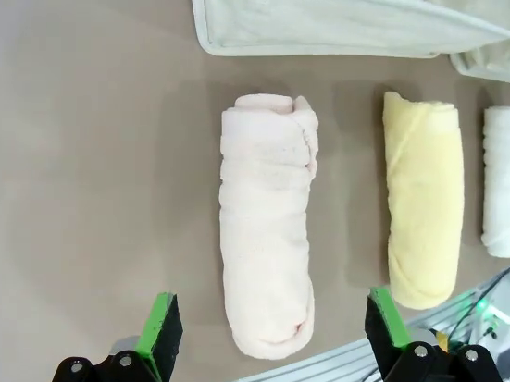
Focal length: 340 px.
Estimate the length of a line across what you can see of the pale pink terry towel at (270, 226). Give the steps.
Actual size ≈ 6.5 cm
Edges: (220, 226), (306, 227)
Apparent size = √((306 − 220)² + (227 − 226)²) = 86 px
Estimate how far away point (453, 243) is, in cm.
30.8
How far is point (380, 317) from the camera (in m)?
0.11
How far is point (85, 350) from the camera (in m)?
0.27
